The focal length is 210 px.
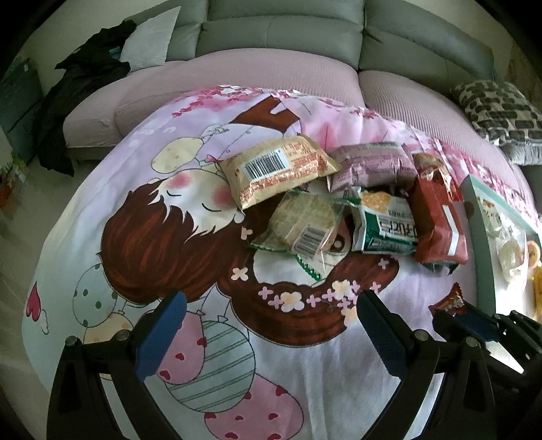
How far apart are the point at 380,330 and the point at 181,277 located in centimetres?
14.1

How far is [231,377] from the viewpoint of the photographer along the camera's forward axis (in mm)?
116

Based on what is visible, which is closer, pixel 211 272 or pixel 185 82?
pixel 211 272

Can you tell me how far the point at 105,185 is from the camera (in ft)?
0.65

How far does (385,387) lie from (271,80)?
544mm

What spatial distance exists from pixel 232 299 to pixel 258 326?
0.090 ft

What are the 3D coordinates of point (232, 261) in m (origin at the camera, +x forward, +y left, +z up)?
(0.161, 0.030, -0.022)

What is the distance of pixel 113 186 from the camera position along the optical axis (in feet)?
0.65

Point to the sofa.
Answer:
[271, 40]

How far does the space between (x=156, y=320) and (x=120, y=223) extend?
146 millimetres

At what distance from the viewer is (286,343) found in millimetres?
130

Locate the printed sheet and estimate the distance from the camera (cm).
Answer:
(162, 244), 16.4 cm

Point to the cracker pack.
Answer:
(306, 224)

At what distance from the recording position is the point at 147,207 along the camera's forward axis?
180mm

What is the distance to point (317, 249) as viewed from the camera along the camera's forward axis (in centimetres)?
14.0

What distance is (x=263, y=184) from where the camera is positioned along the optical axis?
0.17 m

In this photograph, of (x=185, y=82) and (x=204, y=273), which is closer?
(x=204, y=273)

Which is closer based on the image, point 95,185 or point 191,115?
point 95,185

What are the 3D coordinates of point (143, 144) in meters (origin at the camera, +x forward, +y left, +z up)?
(0.236, 0.180, 0.126)

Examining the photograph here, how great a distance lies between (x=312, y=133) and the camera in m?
0.24
